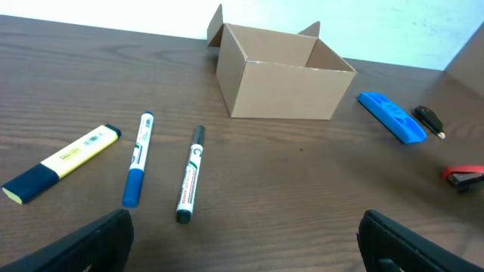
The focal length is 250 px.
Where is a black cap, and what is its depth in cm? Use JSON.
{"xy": [184, 214], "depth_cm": 23.7}
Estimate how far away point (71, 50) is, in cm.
42.2
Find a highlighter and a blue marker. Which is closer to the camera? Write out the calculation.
Highlighter: at (42, 176), depth ≈ 22.8 cm
Blue marker: at (140, 154), depth ≈ 27.5 cm
Depths: 22.8 < 27.5
Closer: highlighter
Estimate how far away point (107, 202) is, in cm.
24.0
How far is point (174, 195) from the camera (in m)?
0.264
